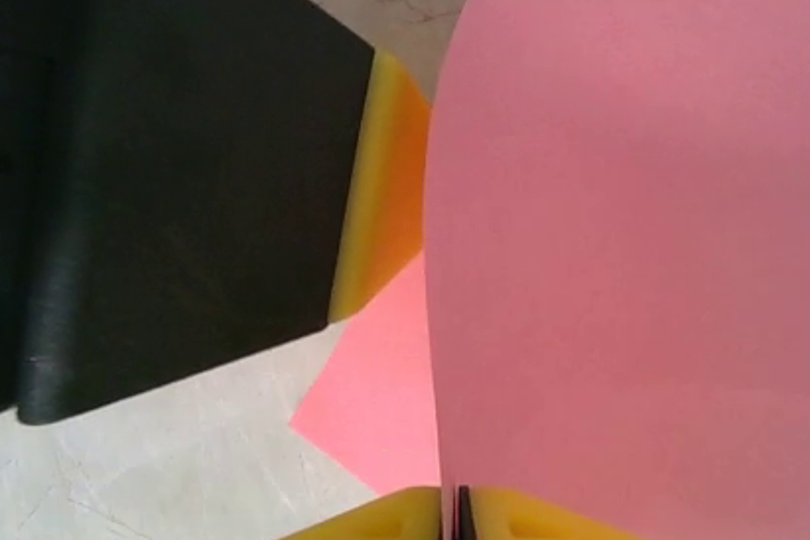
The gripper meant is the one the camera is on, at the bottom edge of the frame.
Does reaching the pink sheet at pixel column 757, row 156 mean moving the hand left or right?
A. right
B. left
A
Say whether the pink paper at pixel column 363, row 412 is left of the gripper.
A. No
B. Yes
B
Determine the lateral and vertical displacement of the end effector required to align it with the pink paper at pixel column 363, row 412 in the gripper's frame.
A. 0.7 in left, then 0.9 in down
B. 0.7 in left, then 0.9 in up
A
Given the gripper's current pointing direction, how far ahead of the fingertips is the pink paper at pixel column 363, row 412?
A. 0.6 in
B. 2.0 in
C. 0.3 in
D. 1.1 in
B
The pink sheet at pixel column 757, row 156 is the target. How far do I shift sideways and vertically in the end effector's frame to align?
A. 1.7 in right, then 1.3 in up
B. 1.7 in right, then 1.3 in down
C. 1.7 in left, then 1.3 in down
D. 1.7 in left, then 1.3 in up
A
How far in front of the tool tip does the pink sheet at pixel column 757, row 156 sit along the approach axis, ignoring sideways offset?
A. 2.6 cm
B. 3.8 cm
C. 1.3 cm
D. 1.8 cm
B
